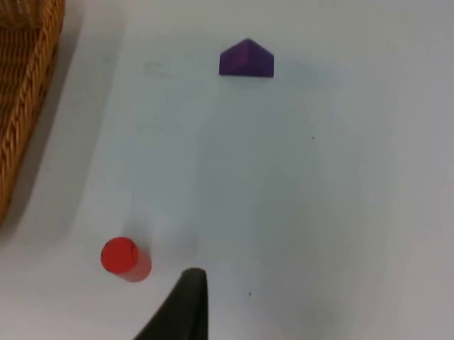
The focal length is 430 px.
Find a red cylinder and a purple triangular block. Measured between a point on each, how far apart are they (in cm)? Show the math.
Red cylinder: at (126, 261), depth ~ 33.1 cm
Purple triangular block: at (246, 59), depth ~ 44.1 cm
Offset across the image ~ 20.9 cm
Depth offset = 44.1 - 33.1 = 11.0 cm
Straight-line distance = sqrt(offset across the image**2 + depth offset**2) = sqrt(20.9**2 + 11.0**2) = 23.6 cm
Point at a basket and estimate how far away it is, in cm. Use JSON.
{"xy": [30, 23], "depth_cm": 46.3}
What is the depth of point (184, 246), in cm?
39.9
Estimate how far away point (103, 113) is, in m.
0.453
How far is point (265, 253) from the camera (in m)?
0.397
